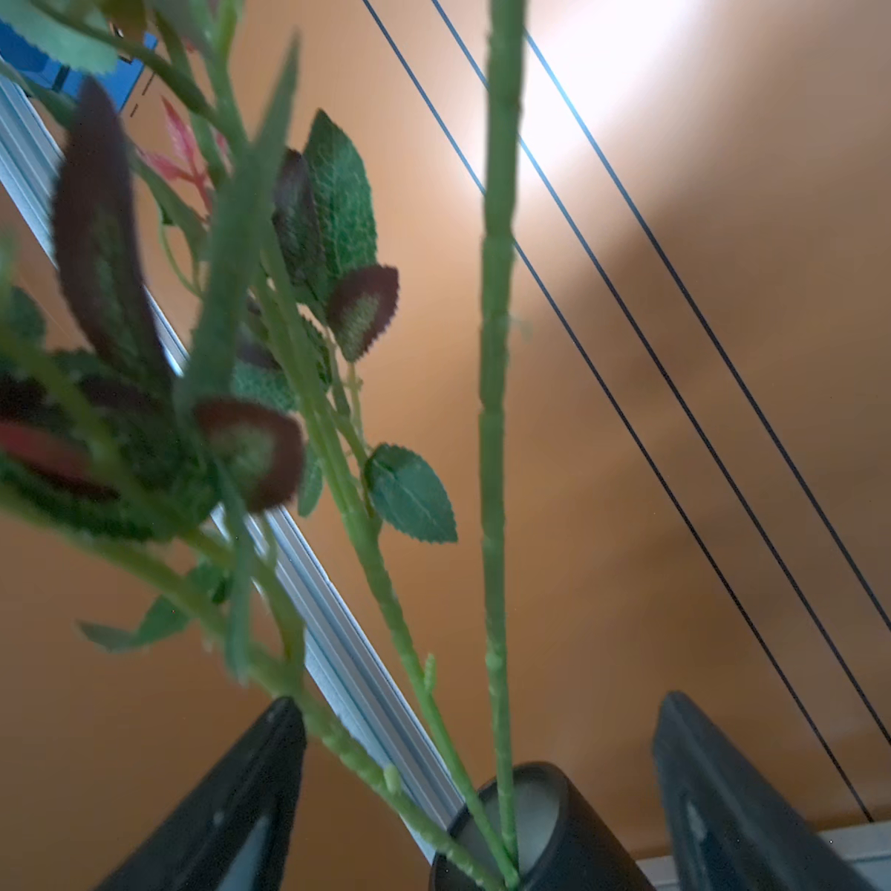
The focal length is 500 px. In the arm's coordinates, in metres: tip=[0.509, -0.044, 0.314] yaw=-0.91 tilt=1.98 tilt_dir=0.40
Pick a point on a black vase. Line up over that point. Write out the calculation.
Black vase: pixel (549, 852)
Spot straight below the gripper: (483, 719)
Error right in the image ≈ -0.026 m, ignoring height (the point only appears right of the landing spot because of the viewpoint)
Error up in the image ≈ 0.091 m, ignoring height (the point only appears below the landing spot because of the viewpoint)
Image right, in the arm's axes = (cos(yaw), sin(yaw)) = (cos(-0.91), sin(-0.91)) = (0.614, -0.790)
Image up, in the arm's axes = (-sin(yaw), cos(yaw)) = (0.790, 0.614)
Move = error right × image right + error up × image up = -0.026 × (0.614, -0.790) + 0.091 × (0.790, 0.614) = (0.056, 0.076) m
New position = tip + move = (0.509, -0.044) + (0.056, 0.076) = (0.565, 0.032) m
Distance to move = √(0.056² + 0.076²) = 0.094 m
Already lined up (within 0.02 m)? 0.094 ≥ 0.02, so no
